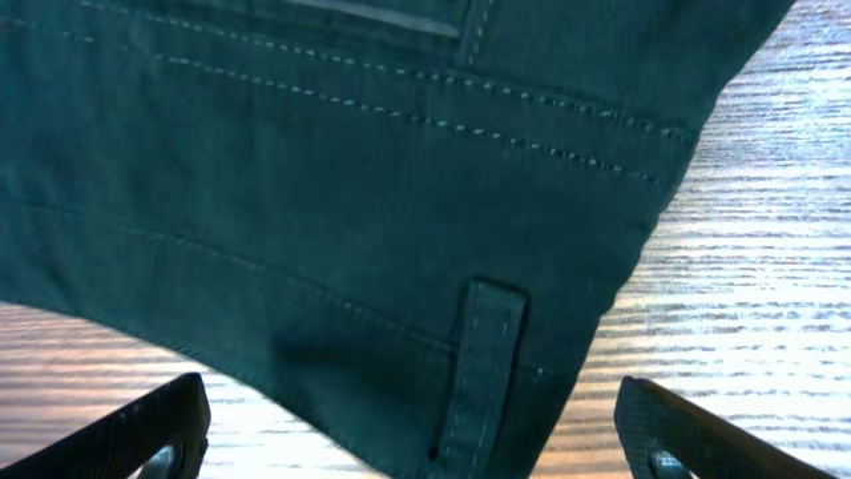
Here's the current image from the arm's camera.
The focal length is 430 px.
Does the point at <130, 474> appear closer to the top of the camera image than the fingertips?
no
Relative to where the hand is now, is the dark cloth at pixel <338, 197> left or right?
left
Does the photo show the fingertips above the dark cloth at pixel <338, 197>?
no
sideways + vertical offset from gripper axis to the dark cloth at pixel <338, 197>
0.020 m left, then 0.037 m up
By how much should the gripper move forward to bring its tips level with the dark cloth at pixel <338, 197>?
approx. 0.027 m
